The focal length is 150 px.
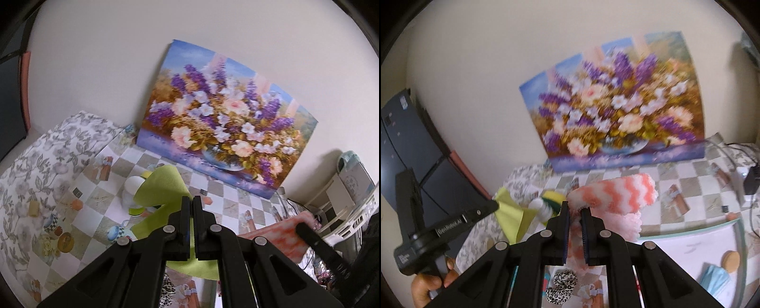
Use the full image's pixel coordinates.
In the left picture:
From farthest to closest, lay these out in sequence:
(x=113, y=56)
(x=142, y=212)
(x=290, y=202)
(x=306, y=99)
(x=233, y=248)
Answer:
(x=290, y=202)
(x=113, y=56)
(x=306, y=99)
(x=142, y=212)
(x=233, y=248)

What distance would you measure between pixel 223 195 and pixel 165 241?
438 mm

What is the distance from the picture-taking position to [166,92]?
1.373 ft

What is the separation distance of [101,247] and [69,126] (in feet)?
1.645

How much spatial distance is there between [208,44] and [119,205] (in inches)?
21.18

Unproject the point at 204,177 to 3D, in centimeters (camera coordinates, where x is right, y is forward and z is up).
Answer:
(5.5, 51.3, -5.3)

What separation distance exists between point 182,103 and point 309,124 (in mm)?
482

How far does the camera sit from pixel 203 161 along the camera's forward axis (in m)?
0.510

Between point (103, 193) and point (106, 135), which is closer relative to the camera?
point (103, 193)

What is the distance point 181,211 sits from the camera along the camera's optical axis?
0.099m

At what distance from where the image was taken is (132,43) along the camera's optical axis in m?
0.365

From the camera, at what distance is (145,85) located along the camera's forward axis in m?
0.464

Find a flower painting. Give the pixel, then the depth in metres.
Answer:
[225, 120], 0.439 metres

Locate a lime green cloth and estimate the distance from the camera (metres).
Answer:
(163,187), 0.151 metres

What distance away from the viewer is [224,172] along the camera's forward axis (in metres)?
0.519

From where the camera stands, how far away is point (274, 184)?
0.517 m

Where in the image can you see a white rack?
[341,208]

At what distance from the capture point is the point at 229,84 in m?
0.386

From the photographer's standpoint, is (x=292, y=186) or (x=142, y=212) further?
(x=292, y=186)

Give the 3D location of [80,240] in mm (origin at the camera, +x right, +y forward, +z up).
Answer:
(-244, 223, -175)

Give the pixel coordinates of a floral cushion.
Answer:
[35,166]
